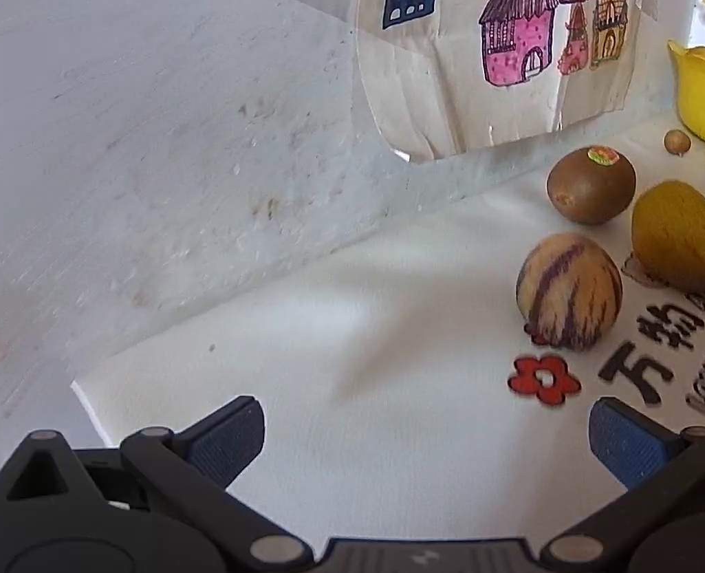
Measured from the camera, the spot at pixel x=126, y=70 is 6.6 inches away.
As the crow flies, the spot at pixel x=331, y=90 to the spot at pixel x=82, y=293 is 5.8 inches.
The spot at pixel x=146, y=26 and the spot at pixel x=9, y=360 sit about 5.8 inches from each other.
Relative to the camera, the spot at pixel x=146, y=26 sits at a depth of 6.5 inches.
